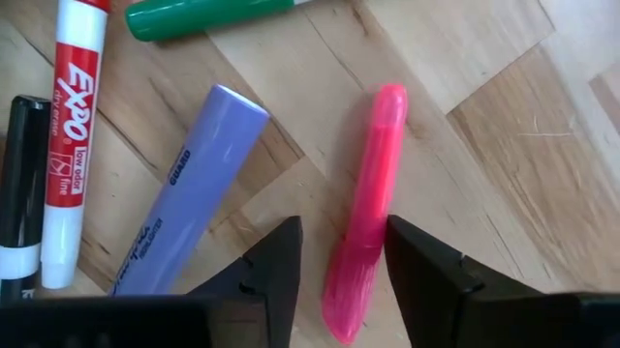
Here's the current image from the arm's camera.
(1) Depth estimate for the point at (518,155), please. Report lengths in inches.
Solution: 4.2
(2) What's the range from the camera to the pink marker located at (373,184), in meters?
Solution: 0.100
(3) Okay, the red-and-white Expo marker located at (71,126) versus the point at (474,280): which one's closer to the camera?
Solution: point at (474,280)
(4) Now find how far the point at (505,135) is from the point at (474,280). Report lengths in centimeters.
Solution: 6.4
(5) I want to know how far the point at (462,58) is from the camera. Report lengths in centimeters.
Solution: 10.0
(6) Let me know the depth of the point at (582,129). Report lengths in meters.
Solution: 0.107
